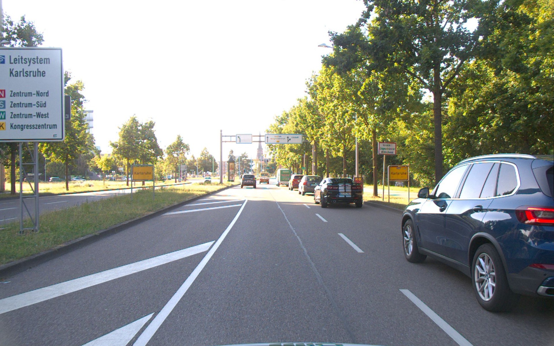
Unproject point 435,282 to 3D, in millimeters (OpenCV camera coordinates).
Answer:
(2218, 1551, 6714)

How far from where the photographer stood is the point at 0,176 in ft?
153

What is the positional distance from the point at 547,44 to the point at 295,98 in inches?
1912

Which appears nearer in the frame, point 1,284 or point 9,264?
point 1,284

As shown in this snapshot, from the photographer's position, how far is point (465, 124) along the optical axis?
30.5 m

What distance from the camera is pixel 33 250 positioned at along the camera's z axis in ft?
26.1

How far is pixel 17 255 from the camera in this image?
24.9 feet

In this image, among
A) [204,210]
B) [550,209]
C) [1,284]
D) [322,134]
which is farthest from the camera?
[322,134]

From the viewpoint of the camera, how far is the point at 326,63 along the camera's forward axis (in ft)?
64.3

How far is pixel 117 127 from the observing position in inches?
2643

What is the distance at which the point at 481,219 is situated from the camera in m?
5.62

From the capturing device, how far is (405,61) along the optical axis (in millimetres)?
17419

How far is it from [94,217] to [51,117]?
15.3ft

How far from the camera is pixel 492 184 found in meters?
5.65

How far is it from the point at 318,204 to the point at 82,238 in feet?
47.8

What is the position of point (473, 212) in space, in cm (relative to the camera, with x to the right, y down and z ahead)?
(242, 50, 586)

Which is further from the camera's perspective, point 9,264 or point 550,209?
point 9,264

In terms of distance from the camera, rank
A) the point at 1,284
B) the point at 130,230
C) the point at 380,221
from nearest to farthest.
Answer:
the point at 1,284, the point at 130,230, the point at 380,221

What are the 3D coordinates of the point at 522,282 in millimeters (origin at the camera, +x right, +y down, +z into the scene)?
(2459, 1091, 4759)

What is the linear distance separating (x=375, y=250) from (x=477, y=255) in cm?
378

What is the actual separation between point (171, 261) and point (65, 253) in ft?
6.95

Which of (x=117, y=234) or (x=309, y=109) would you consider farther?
(x=309, y=109)

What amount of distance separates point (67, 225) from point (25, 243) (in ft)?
9.54
